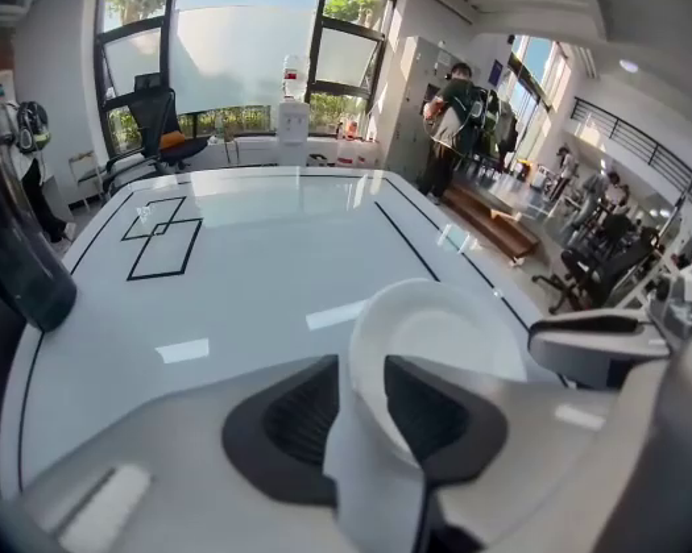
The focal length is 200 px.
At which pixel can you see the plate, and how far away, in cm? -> column 448, row 332, 14.1 cm
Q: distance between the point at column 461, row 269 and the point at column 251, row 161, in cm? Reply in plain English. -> My estimate is 257.2 cm.
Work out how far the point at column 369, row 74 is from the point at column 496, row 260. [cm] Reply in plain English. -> Straight line: 281.6 cm.
